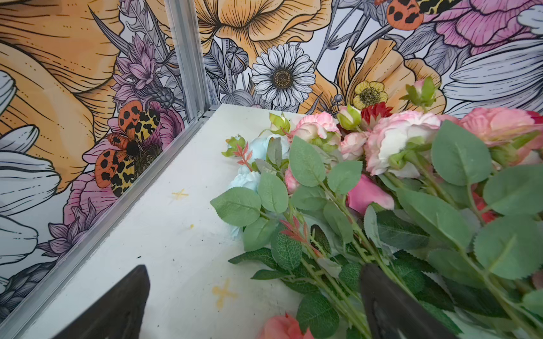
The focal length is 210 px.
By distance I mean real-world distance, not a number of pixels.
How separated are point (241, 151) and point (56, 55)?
220 mm

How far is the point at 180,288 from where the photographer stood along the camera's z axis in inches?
7.95

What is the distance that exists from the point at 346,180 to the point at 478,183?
9.9 cm

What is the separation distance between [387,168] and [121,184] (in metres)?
0.363

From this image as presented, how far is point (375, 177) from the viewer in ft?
0.801

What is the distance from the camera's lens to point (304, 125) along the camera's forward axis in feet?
0.833

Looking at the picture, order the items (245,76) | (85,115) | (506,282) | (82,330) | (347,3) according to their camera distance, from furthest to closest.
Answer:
(245,76)
(347,3)
(85,115)
(506,282)
(82,330)

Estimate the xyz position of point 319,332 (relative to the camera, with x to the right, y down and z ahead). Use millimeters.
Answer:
(36, 115, 173)

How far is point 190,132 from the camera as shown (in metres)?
0.407

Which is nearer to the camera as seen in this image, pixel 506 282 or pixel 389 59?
pixel 506 282

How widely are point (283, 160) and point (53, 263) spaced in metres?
0.297

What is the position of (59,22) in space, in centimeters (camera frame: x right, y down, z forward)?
(-22.6, -14.7, 20.5)

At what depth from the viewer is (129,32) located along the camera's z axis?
0.936 ft

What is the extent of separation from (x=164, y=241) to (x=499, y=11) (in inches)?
20.03

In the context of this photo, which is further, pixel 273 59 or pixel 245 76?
pixel 245 76

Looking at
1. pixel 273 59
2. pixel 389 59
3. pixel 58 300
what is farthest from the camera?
pixel 273 59

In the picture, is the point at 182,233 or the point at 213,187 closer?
the point at 182,233

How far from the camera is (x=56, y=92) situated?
0.703 feet

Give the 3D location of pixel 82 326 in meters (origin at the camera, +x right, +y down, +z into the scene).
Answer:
(-0.054, 0.042, 0.061)

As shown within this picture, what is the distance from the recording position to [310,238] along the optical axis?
21.1 cm

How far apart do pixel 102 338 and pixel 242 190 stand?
5.76 inches

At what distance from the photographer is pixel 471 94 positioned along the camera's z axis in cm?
37.0

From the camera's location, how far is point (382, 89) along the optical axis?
0.392 metres
